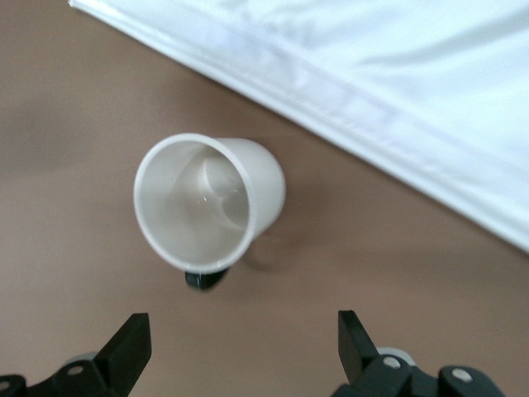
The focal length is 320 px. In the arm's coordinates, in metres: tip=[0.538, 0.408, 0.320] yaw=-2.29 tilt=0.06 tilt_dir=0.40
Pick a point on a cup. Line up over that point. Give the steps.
Cup: at (208, 193)
Spot straight below the gripper: (261, 249)
Offset right in the image ≈ -0.048 m
Offset up in the image ≈ 0.054 m
Image right, in the arm's axes = (cos(yaw), sin(yaw)) = (cos(-2.29), sin(-2.29)) = (-0.659, -0.752)
Image up, in the arm's axes = (-sin(yaw), cos(yaw)) = (0.752, -0.659)
Move = offset right · image right + offset up · image up = -0.048 · (-0.659, -0.752) + 0.054 · (0.752, -0.659) = (0.072, 0.001) m
Target = tip + move = (0.538, 0.408) + (0.072, 0.001) = (0.610, 0.409) m
Length of the move = √(0.072² + 0.001²) = 0.072 m
Lined up before the move (within 0.02 m)? 0.072 ≥ 0.02, so no
